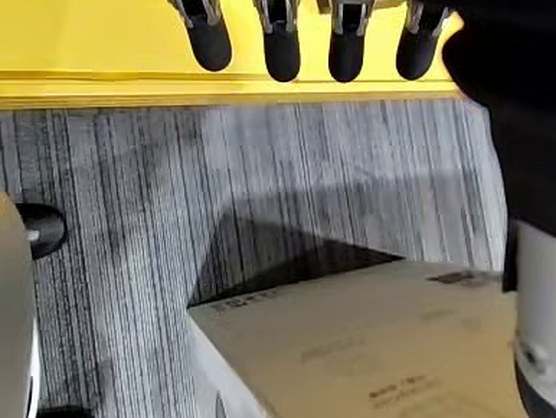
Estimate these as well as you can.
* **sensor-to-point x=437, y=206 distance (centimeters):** 68.0
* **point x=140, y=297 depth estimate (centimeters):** 56.8
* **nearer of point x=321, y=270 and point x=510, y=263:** point x=510, y=263
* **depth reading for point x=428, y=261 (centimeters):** 67.4
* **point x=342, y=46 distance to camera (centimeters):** 16.3
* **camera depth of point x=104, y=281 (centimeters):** 55.8
